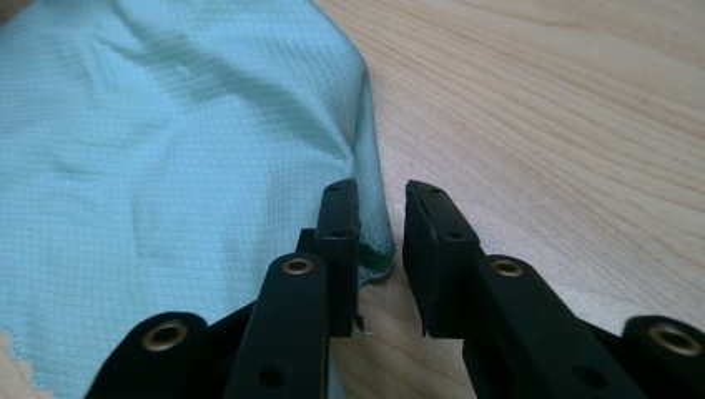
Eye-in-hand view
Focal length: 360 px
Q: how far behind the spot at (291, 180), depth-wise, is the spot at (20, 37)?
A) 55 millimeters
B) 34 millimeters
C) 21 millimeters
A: A
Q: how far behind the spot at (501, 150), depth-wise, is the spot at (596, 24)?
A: 20 millimeters
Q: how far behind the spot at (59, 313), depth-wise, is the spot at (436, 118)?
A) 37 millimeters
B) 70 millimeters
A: A
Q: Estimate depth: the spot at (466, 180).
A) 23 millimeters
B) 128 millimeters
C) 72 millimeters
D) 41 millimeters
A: B
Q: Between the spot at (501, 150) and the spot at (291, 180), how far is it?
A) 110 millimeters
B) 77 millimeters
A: B
